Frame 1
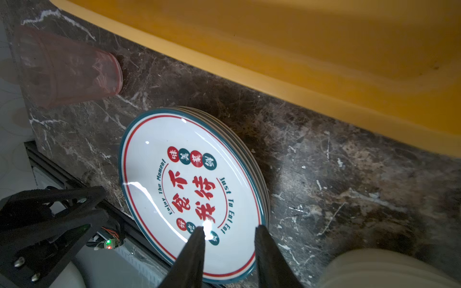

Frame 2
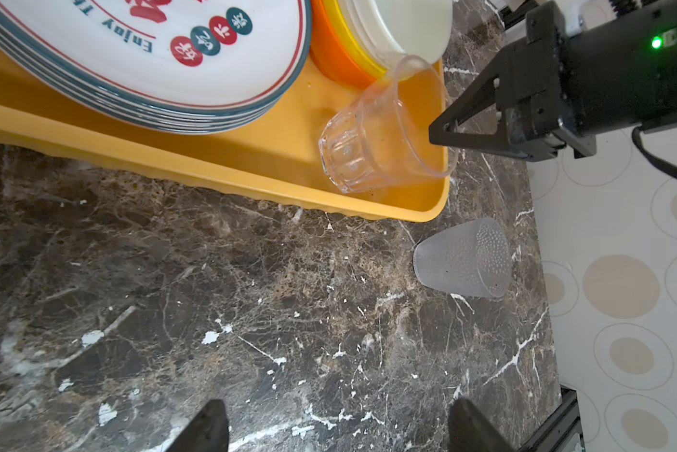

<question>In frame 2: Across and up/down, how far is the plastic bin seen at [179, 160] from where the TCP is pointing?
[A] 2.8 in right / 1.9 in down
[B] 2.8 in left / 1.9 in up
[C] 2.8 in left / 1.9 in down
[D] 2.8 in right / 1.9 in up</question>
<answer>B</answer>
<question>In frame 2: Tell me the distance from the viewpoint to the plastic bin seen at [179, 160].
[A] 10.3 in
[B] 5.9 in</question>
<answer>B</answer>
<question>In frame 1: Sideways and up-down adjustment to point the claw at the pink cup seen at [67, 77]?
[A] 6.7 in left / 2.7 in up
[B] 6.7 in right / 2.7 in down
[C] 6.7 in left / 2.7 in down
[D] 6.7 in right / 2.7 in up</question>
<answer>A</answer>
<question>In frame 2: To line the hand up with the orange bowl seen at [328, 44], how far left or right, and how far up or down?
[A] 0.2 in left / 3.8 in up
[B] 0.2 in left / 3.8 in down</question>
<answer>A</answer>
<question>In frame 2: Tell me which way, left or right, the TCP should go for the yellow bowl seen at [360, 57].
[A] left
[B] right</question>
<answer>B</answer>
